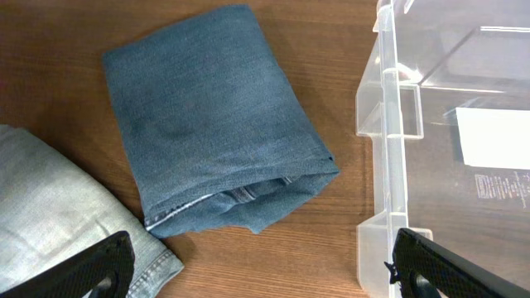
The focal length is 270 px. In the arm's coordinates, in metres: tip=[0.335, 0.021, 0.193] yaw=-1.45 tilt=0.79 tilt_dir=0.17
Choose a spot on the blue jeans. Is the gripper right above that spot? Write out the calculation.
Blue jeans: at (228, 156)
Going straight down, the gripper lands at: (273, 243)
Error right in the picture ≈ -0.041 m
Error up in the picture ≈ 0.078 m
Picture right, in the arm's axes = (cos(yaw), sin(yaw)) = (cos(-1.45), sin(-1.45)) = (0.121, -0.993)
Picture up, in the arm's axes = (-sin(yaw), cos(yaw)) = (0.993, 0.121)
Move = error right × picture right + error up × picture up = -0.041 × (0.121, -0.993) + 0.078 × (0.993, 0.121) = (0.072, 0.050) m
Target = tip + move = (0.335, 0.021) + (0.072, 0.050) = (0.407, 0.071) m
Length of the move = √(0.072² + 0.050²) = 0.088 m
Lined up (within 0.02 m)? 0.088 ≥ 0.02, so no
